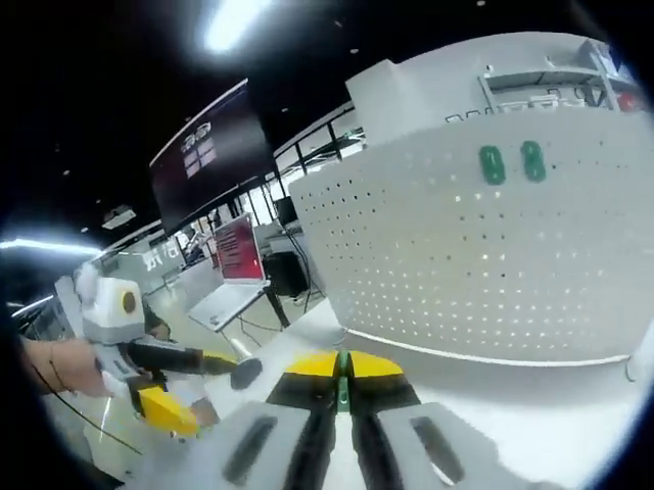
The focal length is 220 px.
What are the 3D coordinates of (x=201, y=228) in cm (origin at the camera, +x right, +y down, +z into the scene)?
(-309.9, -50.3, 411.6)

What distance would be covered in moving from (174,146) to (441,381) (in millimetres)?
1038

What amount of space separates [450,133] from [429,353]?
0.37 m

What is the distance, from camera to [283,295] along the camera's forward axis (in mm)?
2783

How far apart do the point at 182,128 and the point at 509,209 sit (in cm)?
93.0

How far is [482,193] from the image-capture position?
202 mm

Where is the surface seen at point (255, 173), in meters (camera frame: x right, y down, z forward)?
(-0.239, -0.221, 0.554)

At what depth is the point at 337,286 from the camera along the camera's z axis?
1.505 feet

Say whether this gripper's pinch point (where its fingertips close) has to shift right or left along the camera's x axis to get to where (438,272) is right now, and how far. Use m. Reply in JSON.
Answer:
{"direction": "right", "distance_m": 0.130}

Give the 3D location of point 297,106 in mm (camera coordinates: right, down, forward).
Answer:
(-687, -2339, 2899)

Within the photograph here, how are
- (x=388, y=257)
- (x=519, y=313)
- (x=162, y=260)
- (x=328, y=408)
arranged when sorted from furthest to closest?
(x=162, y=260)
(x=388, y=257)
(x=519, y=313)
(x=328, y=408)

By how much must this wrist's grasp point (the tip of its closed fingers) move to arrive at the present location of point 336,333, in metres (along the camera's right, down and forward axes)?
(-0.020, 0.155, 0.394)

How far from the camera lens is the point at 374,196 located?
0.30 metres

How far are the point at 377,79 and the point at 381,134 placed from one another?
798mm

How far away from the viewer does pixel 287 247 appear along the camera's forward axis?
2.84m

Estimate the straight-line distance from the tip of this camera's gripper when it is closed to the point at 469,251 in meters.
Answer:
0.20

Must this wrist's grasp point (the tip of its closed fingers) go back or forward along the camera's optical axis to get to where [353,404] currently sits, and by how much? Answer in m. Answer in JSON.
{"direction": "back", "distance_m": 0.068}

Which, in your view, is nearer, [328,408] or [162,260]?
[328,408]

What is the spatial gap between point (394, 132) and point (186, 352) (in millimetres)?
2838

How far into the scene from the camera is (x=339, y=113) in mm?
3381

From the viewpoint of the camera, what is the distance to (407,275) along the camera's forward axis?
12.82 inches

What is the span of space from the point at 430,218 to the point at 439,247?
0.04 meters

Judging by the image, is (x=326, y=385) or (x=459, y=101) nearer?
(x=326, y=385)

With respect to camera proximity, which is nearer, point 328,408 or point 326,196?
point 328,408

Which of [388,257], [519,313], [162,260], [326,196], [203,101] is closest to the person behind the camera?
[519,313]

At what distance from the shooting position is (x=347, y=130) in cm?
349.8

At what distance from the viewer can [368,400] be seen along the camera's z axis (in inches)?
2.38
